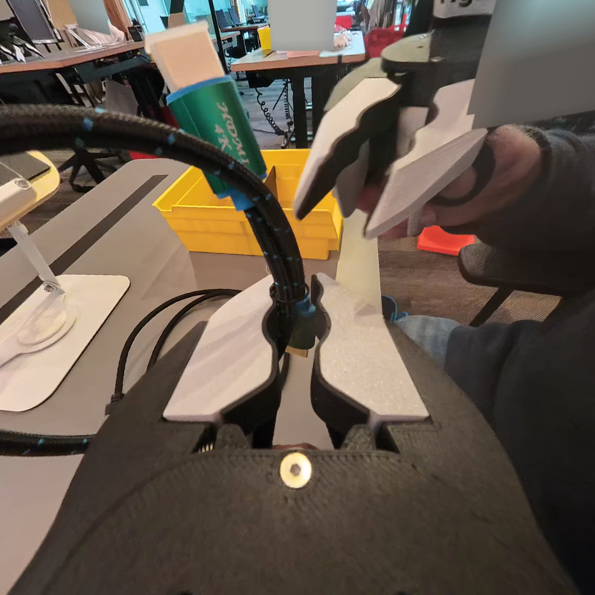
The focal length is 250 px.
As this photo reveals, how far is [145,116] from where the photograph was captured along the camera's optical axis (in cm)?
267.6

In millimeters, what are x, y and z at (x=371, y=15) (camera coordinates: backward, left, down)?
(-1786, -526, -2014)

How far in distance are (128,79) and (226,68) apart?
1442 millimetres

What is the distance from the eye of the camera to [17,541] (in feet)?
0.738

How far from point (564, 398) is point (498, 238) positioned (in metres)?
0.138

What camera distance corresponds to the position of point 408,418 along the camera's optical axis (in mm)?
62

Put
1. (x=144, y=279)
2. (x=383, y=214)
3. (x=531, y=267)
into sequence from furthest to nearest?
(x=144, y=279), (x=531, y=267), (x=383, y=214)

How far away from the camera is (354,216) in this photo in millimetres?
502

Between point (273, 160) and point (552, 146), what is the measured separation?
43.7 cm

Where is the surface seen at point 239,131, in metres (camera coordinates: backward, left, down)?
(-0.073, 0.017, -0.048)

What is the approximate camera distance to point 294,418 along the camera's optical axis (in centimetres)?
27.1

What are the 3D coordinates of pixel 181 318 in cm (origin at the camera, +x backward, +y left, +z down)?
(-37.4, 17.4, 3.2)

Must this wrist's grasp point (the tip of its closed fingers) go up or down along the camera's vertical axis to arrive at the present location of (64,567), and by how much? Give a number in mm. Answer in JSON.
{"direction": "down", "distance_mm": 52}

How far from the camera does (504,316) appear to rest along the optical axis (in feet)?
3.695

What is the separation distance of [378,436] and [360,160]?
141mm

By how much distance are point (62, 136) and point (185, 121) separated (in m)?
0.032

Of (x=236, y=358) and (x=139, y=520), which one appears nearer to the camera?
(x=139, y=520)

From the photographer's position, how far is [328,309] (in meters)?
0.099

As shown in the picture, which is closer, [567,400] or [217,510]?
[217,510]

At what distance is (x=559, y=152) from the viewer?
0.580ft

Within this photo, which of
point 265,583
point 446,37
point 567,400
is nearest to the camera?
point 265,583

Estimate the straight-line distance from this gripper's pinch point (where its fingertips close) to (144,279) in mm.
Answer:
397

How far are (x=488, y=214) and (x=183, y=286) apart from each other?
41.0 centimetres

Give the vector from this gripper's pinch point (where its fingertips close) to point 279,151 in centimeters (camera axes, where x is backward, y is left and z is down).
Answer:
(-34.9, 3.5, -27.8)

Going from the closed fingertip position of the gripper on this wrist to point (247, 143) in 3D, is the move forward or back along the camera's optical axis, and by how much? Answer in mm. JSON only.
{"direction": "back", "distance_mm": 67}

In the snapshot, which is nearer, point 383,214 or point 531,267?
point 383,214

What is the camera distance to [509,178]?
174mm
